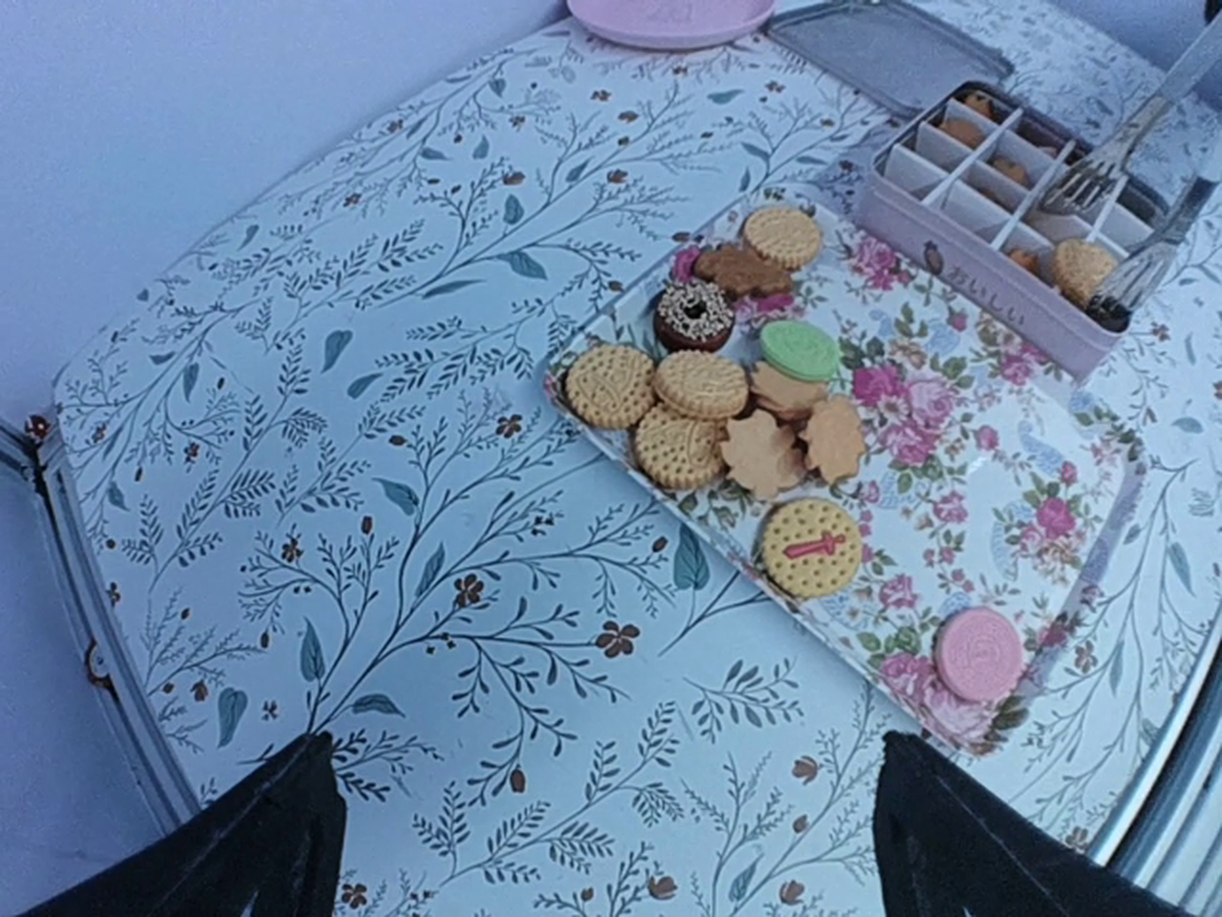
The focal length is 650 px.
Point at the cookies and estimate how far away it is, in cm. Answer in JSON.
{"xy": [701, 384], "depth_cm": 31.4}
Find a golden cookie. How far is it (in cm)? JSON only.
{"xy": [1079, 264], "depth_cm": 28.5}
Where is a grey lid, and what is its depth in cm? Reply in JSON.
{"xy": [888, 48], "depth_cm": 48.5}
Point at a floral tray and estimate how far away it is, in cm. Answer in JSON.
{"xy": [993, 488], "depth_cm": 29.7}
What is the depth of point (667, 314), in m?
0.341
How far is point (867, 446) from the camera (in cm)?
31.4
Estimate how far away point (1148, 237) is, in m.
0.305
